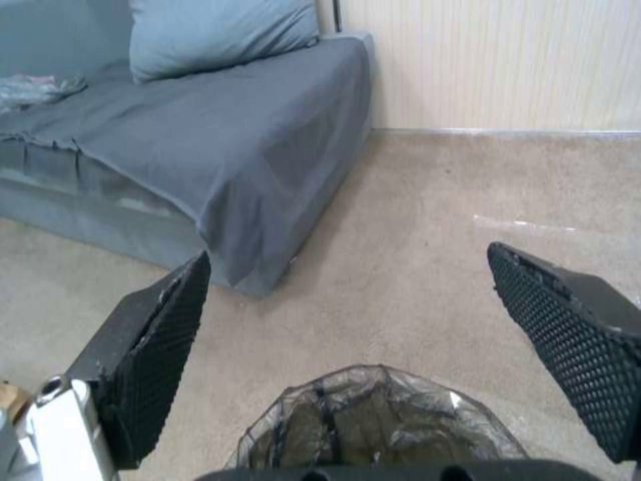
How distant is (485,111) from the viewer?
1.155 metres

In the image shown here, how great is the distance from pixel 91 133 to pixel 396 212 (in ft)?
2.634

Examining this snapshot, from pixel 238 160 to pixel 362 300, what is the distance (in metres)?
0.345

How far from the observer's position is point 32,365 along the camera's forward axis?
0.770m

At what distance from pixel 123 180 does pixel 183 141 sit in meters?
0.160

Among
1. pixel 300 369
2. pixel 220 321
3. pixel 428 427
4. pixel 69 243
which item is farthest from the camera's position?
pixel 69 243

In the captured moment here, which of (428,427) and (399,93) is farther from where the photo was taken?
(399,93)

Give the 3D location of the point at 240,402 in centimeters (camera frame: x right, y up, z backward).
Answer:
(-14.6, -21.7, -61.4)

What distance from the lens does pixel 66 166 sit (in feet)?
2.763

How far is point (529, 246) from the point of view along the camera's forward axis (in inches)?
29.90

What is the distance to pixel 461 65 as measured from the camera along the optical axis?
1.116m

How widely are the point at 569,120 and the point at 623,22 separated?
22.5cm

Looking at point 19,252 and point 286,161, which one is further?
point 19,252

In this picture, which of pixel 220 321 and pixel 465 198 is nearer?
pixel 220 321

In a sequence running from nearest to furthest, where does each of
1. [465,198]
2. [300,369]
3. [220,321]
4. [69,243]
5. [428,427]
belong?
[428,427] → [300,369] → [220,321] → [465,198] → [69,243]

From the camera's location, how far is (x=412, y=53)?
3.824 feet

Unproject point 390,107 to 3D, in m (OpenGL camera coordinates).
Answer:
(0.285, 0.412, -1.294)

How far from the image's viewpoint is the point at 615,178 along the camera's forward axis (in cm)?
87.7

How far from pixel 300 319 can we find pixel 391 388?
446 mm

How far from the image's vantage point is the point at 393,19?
3.732ft

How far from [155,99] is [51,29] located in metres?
0.902

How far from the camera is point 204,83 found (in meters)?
0.997

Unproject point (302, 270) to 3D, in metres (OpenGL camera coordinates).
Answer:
(-0.042, -0.045, -0.834)
